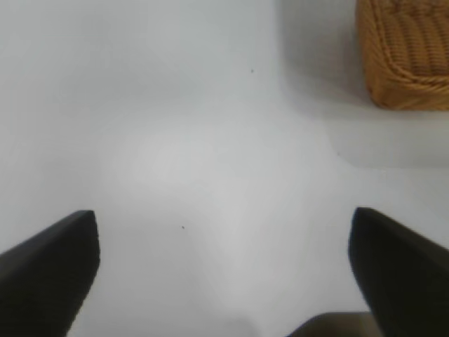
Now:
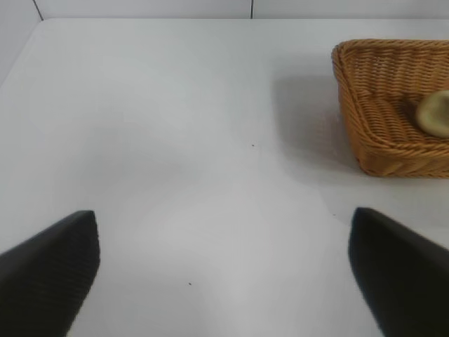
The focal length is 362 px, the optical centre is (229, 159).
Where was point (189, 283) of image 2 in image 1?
[182, 227]
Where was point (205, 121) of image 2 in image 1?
[198, 36]
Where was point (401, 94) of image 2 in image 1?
[428, 7]
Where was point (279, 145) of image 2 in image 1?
[282, 69]
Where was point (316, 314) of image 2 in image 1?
[311, 258]
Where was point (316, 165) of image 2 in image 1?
[323, 94]
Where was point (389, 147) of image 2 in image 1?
[410, 82]
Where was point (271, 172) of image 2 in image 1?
[271, 102]
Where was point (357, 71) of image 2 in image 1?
out of view
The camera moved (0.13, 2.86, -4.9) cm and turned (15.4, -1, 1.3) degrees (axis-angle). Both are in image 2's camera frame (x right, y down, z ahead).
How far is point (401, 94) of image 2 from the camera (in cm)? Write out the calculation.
Match in image 1: (428, 7)
Lens distortion: small
With the camera's turn undone = (428, 7) rotated by (-15.4, 1, -1.3) degrees = (419, 107)
Shift in x = 419 − 401 = 18 px
Pixels from centre = 419 − 229 = 190 px
Depth = (focal length × move right − pixels from centre × move ahead) ÷ shift = (362 × 0.13 − 190 × (-4.9)) ÷ 18 = (47.06 − (-931)) ÷ 18 = 978.06 ÷ 18 = 54.3 cm
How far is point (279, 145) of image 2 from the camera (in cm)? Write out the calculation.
Match in image 1: (282, 69)
Lens distortion: small
With the camera's turn undone = (282, 69) rotated by (-15.4, 1, -1.3) degrees = (286, 167)
Shift in y = 167 − 145 = 22 px
Pixels from centre = 167 − 159 = 8 px
Depth = (focal length × move down − pixels from centre × move ahead) ÷ shift = (362 × 2.86 − 8 × (-4.9)) ÷ 22 = (1035.32 − (-39.2)) ÷ 22 = 1074.52 ÷ 22 = 48.8 cm
